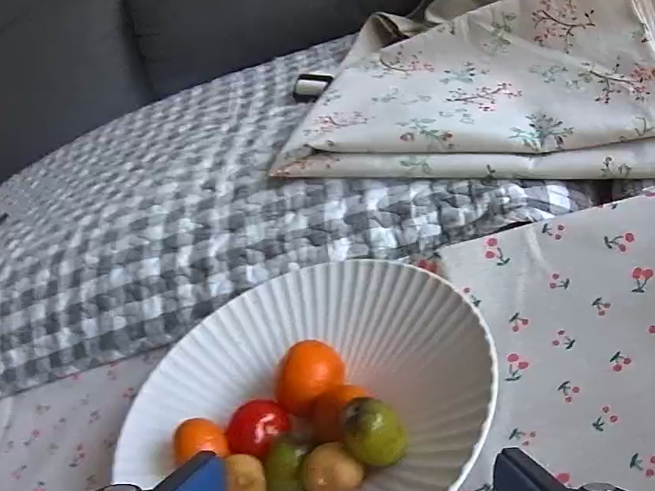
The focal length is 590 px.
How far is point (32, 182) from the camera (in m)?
0.788
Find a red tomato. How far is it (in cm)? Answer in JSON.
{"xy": [257, 423], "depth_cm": 30.0}
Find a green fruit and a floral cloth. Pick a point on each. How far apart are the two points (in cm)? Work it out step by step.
Green fruit: at (374, 434), depth: about 25.6 cm
Floral cloth: at (552, 80), depth: about 41.6 cm
Offset across the image: about 28.0 cm
Depth offset = 41.6 - 25.6 = 16.0 cm
Distance = sqrt(offset across the image^2 + depth offset^2) = sqrt(28.0^2 + 16.0^2) = 32.2 cm
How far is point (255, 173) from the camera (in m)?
0.470
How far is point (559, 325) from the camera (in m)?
0.312
